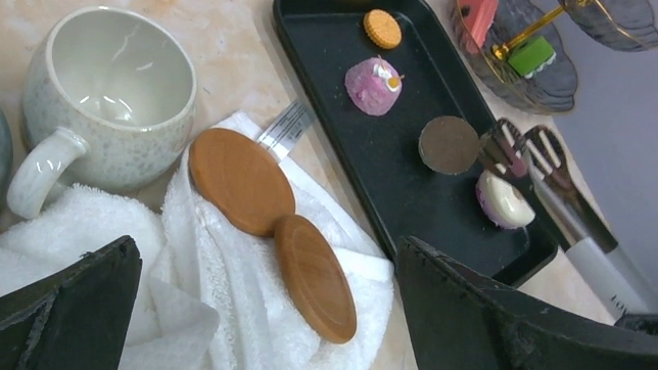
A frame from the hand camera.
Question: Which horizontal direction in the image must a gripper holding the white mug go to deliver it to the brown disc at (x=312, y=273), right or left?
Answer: Right.

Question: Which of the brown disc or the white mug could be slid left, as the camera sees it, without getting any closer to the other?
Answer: The white mug.

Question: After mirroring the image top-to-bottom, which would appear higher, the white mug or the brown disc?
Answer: The brown disc.

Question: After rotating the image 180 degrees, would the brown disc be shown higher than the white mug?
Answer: Yes.

